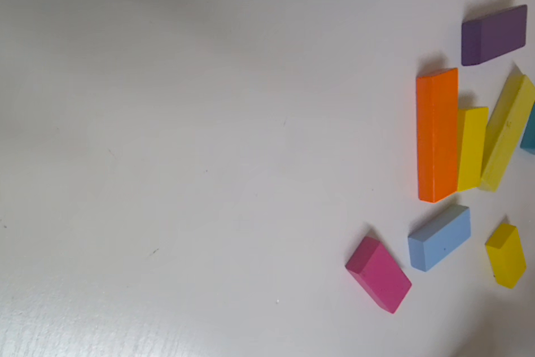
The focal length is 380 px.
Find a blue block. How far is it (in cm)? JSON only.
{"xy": [440, 236], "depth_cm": 30.9}
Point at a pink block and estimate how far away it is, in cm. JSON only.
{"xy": [372, 265], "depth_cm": 27.9}
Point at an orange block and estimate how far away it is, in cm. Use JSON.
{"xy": [436, 88], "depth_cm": 26.8}
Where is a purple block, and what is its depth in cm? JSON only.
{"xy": [492, 34], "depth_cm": 28.2}
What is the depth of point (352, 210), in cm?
27.3
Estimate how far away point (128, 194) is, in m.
0.195
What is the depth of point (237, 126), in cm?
21.5
